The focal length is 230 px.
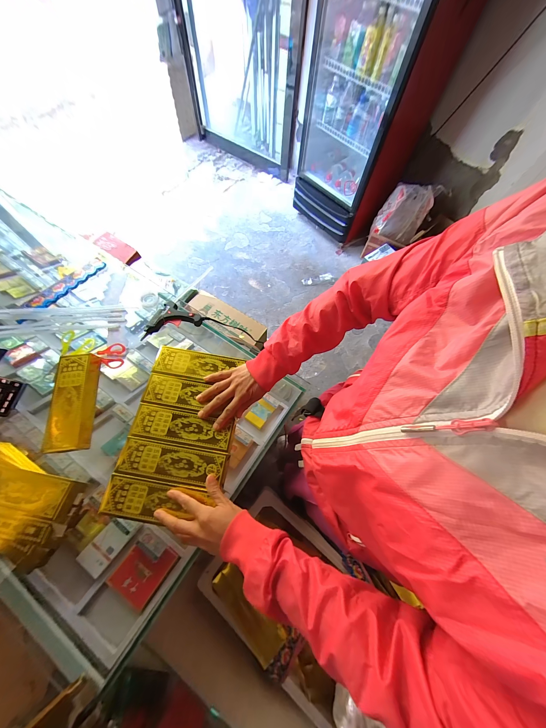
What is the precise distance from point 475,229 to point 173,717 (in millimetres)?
993

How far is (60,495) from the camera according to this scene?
15.81 inches

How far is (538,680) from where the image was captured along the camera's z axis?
11.4 cm

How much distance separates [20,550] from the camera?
37.2 cm

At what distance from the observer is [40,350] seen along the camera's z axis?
633 millimetres

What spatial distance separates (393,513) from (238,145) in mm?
2841

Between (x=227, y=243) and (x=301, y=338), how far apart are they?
1588 mm

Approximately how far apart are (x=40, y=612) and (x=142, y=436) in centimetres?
30.9

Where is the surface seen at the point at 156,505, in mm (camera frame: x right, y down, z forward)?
(-204, 247, 403)

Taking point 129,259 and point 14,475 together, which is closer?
point 14,475

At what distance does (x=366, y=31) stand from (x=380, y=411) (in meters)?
2.420

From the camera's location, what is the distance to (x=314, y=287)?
165.4cm

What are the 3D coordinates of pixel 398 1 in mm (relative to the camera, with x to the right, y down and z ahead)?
(593, -1708, 1087)

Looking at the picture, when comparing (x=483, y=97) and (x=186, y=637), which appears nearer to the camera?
(x=186, y=637)

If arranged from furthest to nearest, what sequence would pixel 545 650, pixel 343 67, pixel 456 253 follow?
pixel 343 67, pixel 456 253, pixel 545 650

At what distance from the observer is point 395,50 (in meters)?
1.275

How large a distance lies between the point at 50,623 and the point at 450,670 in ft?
1.864

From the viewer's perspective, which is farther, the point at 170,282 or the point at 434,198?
the point at 434,198

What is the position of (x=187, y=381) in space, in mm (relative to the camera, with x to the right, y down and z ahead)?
(-181, 37, 490)

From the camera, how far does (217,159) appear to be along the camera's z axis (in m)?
2.072

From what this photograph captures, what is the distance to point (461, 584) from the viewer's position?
14.7cm

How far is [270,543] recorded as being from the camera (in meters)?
0.326

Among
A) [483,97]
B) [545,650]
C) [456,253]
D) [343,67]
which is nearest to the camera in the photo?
[545,650]
